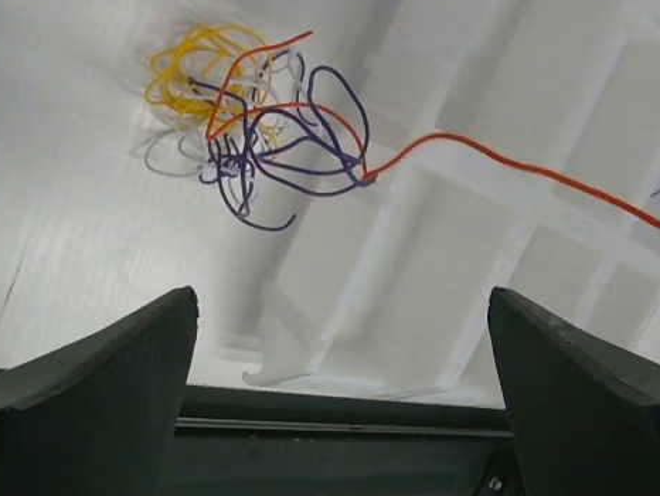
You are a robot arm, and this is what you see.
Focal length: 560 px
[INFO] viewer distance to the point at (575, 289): 440 millimeters
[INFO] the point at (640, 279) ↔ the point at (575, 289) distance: 109 millimeters
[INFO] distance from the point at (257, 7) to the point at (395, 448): 390 millimeters
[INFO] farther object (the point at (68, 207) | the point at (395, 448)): the point at (395, 448)
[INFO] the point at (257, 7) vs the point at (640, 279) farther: the point at (640, 279)
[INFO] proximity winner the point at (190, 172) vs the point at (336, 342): the point at (190, 172)
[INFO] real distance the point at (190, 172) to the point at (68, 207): 66 millimeters
